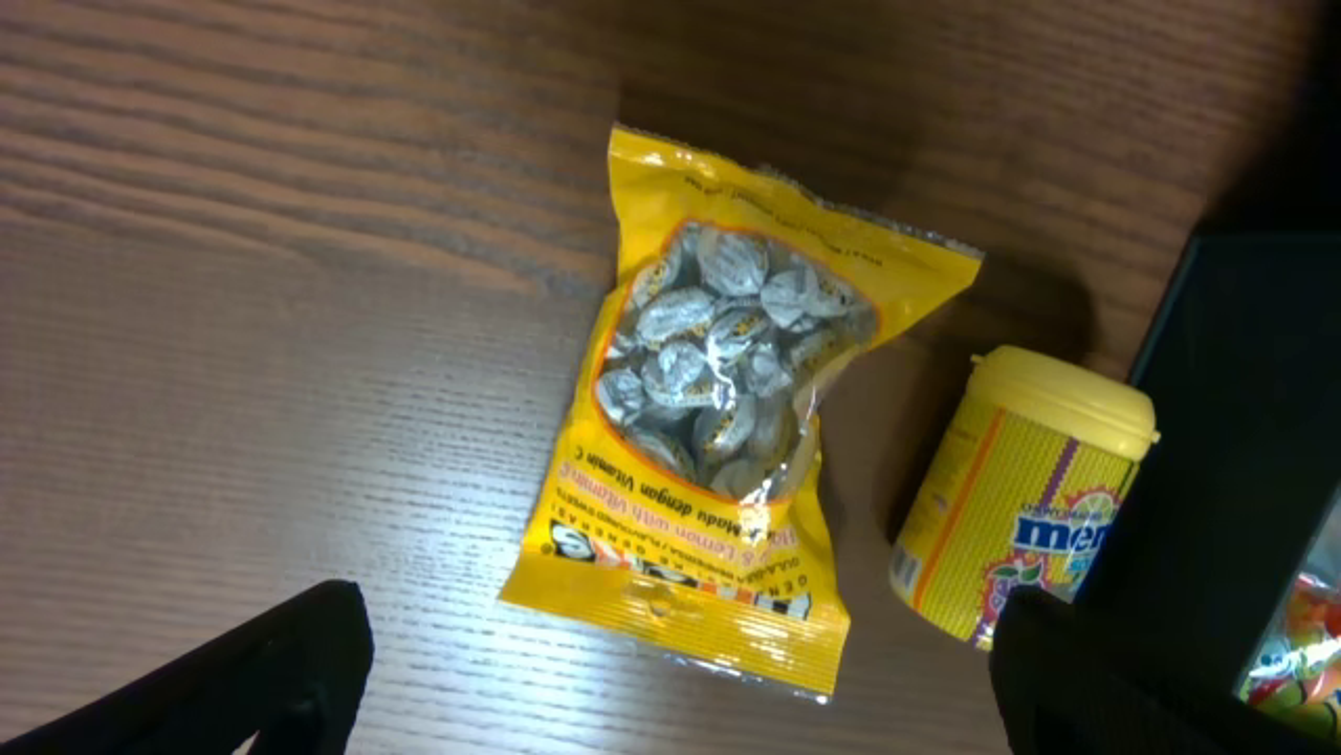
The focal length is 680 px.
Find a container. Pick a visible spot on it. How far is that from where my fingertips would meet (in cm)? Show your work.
Where the fingertips would meet: pixel (669, 619), depth ≈ 9.5 cm
Container: pixel (1050, 437), depth ≈ 20.3 cm
Ahead = object depth − fingertip depth = 20.3 − 9.5 = 10.8 cm
Right of the fingertips ≈ 11.3 cm
Down from the fingertips ≈ -1.6 cm
Straight-line distance = √(ahead² + right² + down²) = √(10.8² + 11.3² + (-1.6)²) = 15.7 cm
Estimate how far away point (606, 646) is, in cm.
26.0
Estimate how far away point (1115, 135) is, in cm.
24.0
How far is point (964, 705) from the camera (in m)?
0.28
